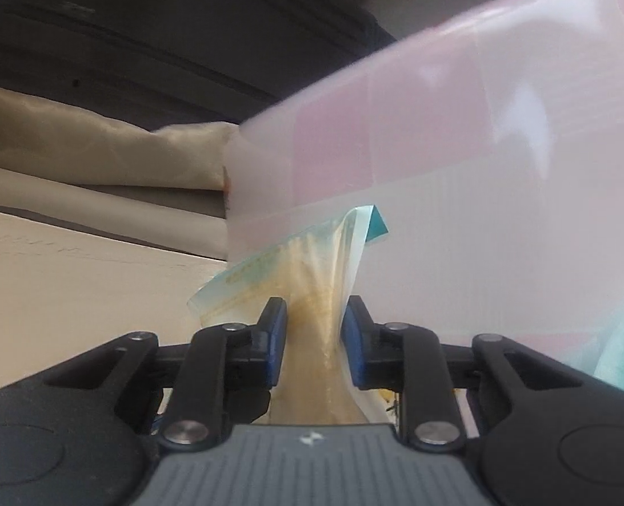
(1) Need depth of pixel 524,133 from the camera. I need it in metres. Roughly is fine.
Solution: 0.22
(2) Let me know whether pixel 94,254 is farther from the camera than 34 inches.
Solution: No.
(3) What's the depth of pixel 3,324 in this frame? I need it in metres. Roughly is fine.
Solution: 0.32
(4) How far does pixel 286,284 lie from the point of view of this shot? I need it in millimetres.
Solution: 143
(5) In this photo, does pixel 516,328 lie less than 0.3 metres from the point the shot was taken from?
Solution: Yes.
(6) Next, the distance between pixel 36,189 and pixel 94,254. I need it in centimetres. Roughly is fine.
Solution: 9
